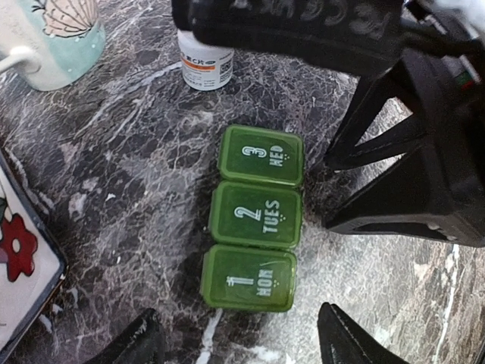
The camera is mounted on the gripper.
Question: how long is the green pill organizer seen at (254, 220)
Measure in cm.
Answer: 4.2 centimeters

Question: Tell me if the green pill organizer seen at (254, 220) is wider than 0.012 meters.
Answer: Yes

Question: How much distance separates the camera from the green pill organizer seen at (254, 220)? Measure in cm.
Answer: 11.4 centimeters

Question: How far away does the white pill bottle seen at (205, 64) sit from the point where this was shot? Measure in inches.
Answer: 5.2 inches

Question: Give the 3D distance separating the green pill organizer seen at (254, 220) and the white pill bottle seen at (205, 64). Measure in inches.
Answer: 3.5 inches

